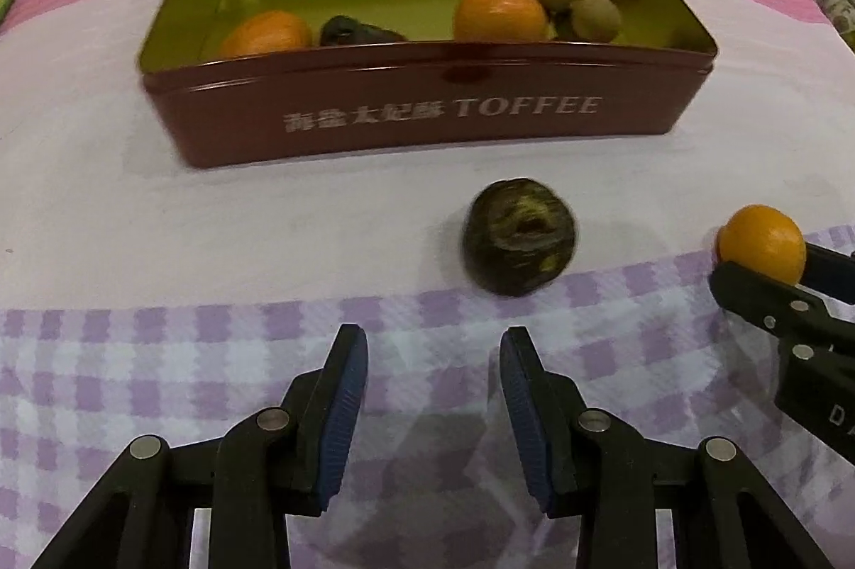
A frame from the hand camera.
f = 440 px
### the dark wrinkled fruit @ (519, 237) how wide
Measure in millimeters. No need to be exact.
37

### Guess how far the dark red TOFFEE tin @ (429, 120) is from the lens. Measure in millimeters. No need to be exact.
159

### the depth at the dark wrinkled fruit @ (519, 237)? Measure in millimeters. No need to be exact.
131

